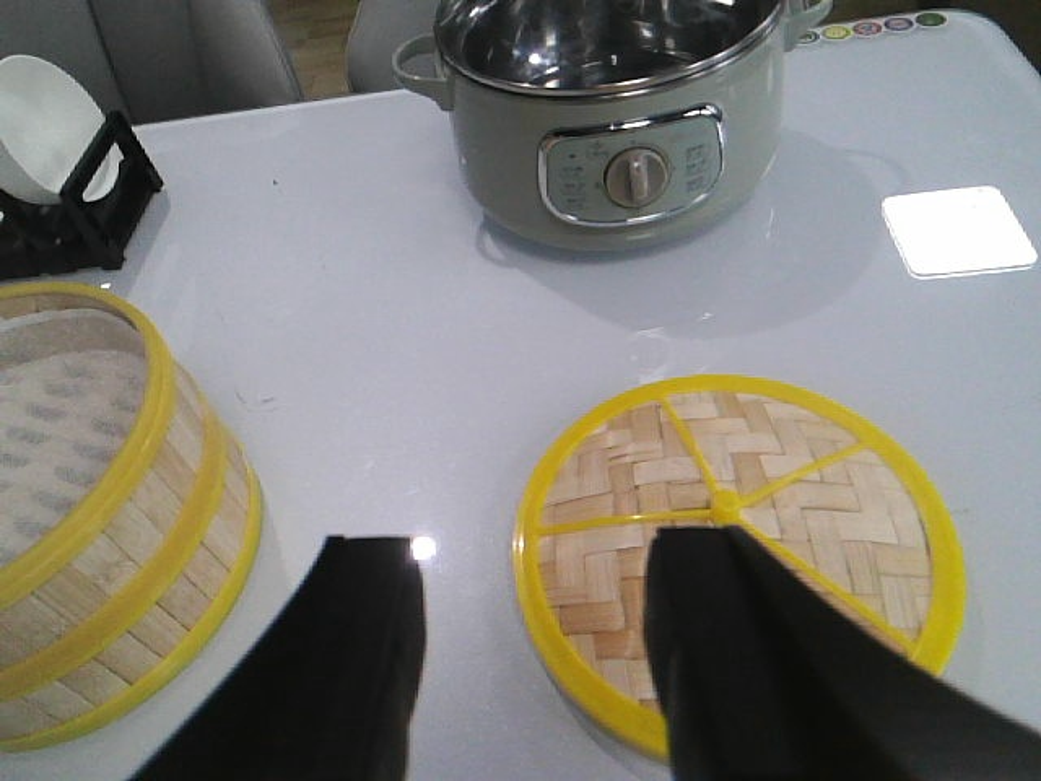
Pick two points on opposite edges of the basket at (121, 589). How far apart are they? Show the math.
Real size ≈ 20.6 cm
Edges: (130, 306), (130, 708)
Apparent size = 708 − 306 = 402 px
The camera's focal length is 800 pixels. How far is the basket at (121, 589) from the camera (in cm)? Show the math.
Depth = focal length × real size ÷ apparent size = 800 × 20.6 ÷ 402 = 41.0 cm
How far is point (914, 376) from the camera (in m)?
0.483
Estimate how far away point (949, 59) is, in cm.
69.1
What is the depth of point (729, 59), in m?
0.482
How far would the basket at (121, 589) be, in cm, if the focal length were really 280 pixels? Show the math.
Depth = focal length × real size ÷ apparent size = 280 × 20.6 ÷ 402 = 14.3 cm
